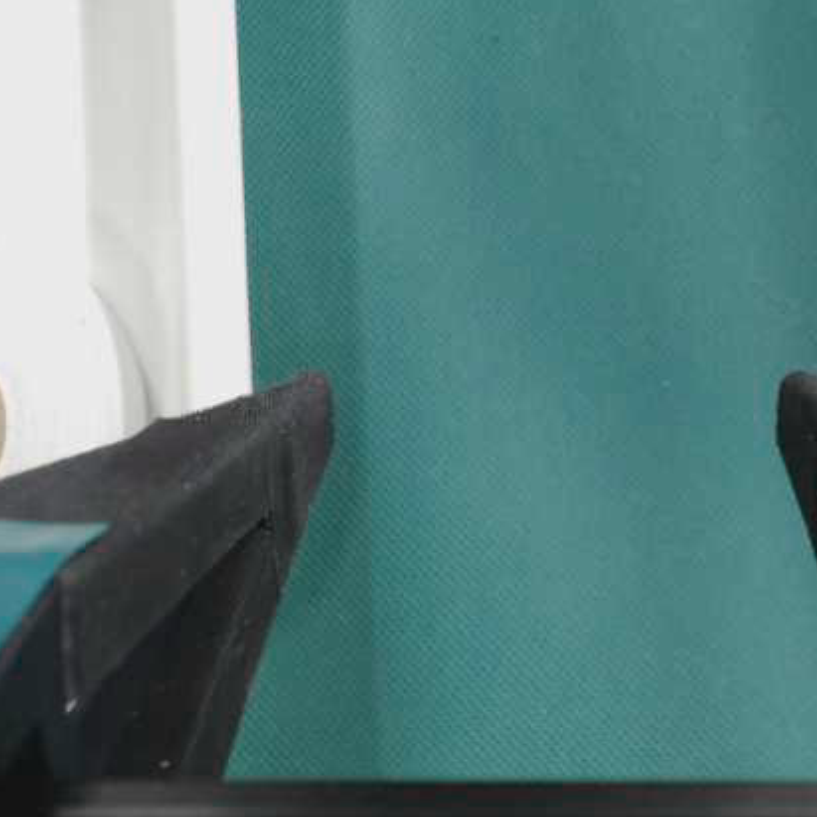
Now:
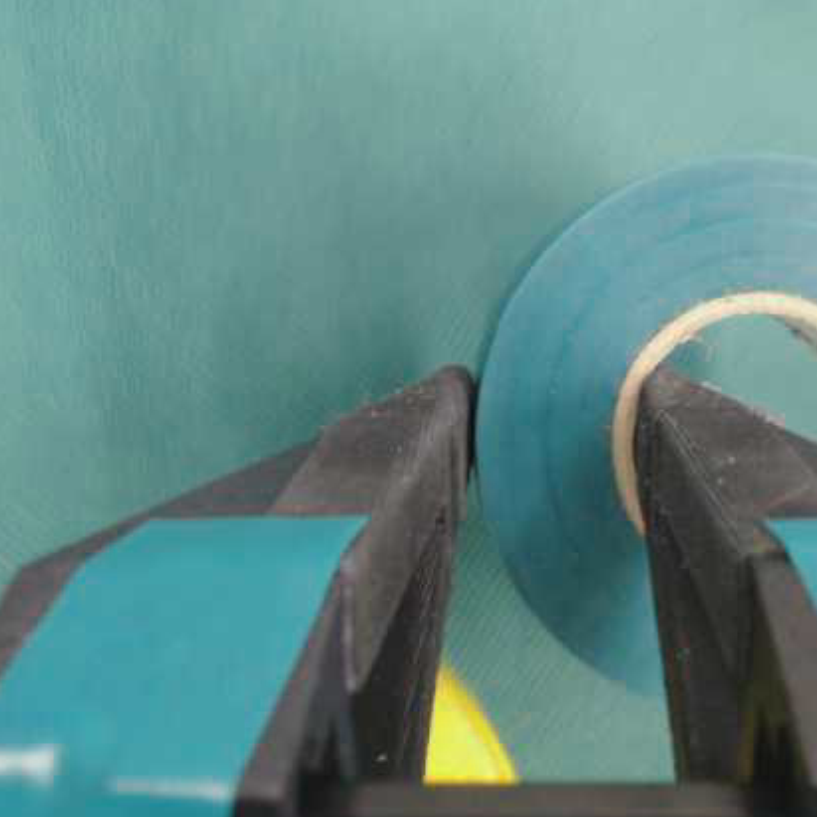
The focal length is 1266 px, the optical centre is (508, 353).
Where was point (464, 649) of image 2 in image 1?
out of view
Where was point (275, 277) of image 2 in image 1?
out of view
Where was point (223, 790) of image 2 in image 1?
on the gripper
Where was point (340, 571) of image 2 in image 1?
on the gripper
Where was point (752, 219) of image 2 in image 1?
out of view
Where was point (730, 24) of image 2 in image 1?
out of view
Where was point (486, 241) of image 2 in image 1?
out of view
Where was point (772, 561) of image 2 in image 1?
on the gripper
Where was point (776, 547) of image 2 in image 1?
on the gripper
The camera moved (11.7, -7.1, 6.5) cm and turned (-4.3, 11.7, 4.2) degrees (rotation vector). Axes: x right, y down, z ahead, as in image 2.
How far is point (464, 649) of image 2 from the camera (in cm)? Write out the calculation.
In image 1: out of view, so can't triangulate
Estimated depth ≈ 20.1 cm
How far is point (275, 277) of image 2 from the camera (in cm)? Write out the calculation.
In image 1: out of view, so can't triangulate
Estimated depth ≈ 19.6 cm
